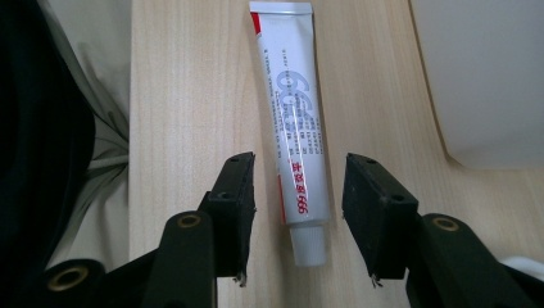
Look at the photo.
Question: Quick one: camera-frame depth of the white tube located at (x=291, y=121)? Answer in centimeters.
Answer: 12.8 cm

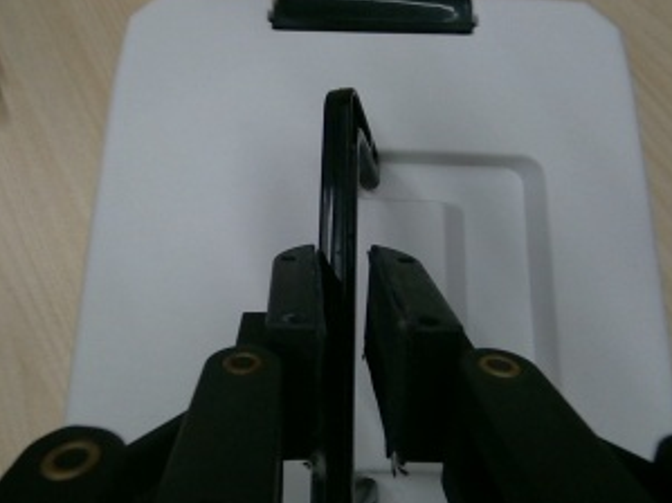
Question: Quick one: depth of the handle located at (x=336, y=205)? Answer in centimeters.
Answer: 9.4 cm

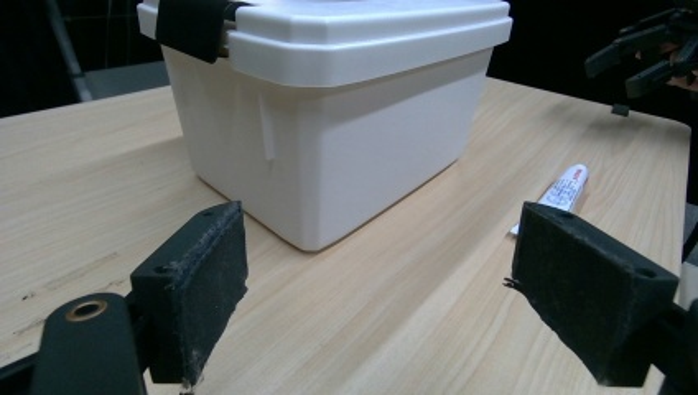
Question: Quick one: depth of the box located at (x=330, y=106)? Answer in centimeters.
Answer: 18.8 cm

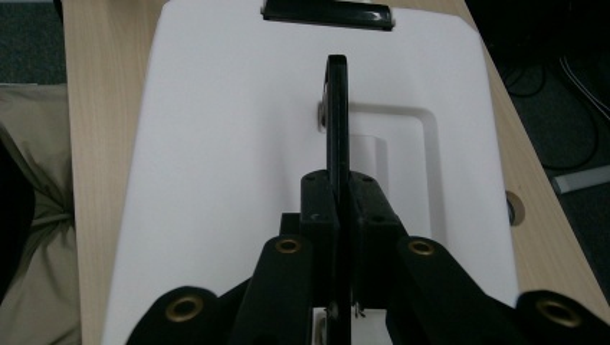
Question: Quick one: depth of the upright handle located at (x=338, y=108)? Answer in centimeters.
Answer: 10.5 cm

